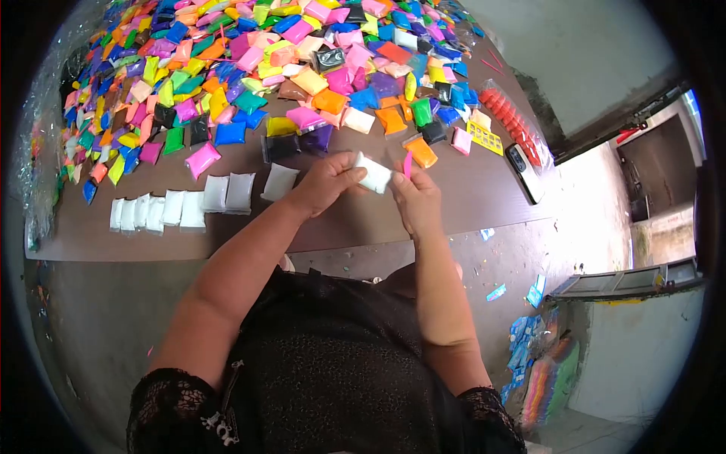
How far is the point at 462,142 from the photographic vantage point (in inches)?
18.35

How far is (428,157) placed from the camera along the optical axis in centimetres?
43.2

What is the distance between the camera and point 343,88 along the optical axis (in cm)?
40.7

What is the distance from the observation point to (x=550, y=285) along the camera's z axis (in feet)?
4.072

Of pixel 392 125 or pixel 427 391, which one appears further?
pixel 392 125

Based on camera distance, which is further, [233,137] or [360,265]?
[360,265]

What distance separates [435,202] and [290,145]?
0.875 feet

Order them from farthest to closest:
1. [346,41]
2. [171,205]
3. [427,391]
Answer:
[346,41]
[171,205]
[427,391]

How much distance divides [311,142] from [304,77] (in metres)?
0.138

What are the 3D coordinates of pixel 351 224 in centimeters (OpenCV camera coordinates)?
(-1.6, 0.8, 41.9)

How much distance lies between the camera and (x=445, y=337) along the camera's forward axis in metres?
0.311

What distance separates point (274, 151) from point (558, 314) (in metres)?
2.038

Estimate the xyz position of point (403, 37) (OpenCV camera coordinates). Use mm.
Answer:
(103, -426, 416)

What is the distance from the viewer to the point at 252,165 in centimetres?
37.5

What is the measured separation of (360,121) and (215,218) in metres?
0.321

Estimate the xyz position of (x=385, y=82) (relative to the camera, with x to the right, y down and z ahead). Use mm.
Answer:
(52, -277, 410)

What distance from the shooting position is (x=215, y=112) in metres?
0.349

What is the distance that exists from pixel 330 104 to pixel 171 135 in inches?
13.22

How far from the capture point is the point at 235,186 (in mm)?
356

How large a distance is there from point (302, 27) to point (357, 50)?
5.14 inches

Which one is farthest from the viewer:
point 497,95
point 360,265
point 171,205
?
point 360,265

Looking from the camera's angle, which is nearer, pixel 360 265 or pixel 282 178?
pixel 282 178

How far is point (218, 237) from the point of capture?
345mm
